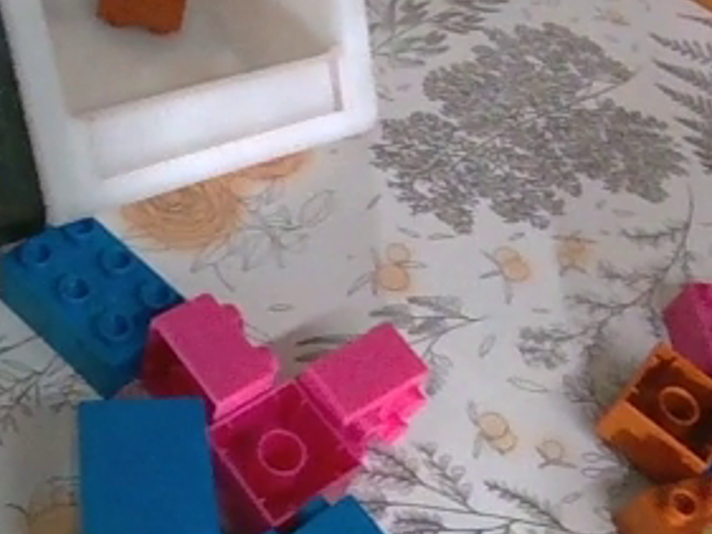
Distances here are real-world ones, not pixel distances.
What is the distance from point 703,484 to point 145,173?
189 millimetres

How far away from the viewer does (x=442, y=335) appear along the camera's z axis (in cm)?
32.9

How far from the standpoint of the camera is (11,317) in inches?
11.30

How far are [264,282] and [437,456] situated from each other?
78 mm

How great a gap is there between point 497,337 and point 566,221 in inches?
2.67

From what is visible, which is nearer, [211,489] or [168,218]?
[211,489]

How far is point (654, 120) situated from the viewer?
0.434 m

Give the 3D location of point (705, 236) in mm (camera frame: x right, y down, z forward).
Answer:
(138, -12, 396)

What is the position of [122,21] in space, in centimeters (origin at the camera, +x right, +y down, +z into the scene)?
(-8.8, -9.3, 36.5)

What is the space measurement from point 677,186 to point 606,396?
0.119 m

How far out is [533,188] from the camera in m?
0.385

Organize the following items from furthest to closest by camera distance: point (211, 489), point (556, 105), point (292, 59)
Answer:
point (556, 105) → point (292, 59) → point (211, 489)

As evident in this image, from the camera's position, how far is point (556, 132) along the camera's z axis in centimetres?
40.9

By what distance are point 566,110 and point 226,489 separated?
240mm

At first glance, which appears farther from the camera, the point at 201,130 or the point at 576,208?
the point at 576,208

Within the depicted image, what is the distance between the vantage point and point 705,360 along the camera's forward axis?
337 millimetres

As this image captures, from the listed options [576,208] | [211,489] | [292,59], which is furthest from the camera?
[576,208]

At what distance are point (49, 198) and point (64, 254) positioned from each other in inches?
0.70

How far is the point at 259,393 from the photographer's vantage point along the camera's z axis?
0.879 ft

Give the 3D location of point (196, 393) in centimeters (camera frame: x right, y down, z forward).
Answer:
(-4.3, 3.3, 26.3)

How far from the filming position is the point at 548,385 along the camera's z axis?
0.329m

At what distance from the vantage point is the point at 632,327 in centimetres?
35.5

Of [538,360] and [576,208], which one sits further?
[576,208]
